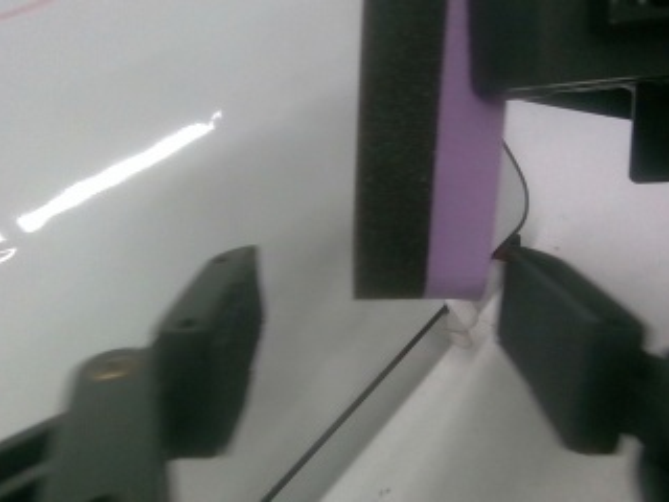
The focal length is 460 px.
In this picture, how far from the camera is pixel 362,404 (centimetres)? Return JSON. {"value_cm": 22.6}
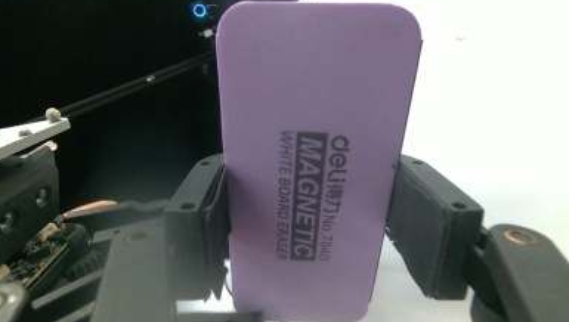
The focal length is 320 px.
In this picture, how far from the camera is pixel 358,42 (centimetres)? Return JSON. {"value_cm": 7.5}
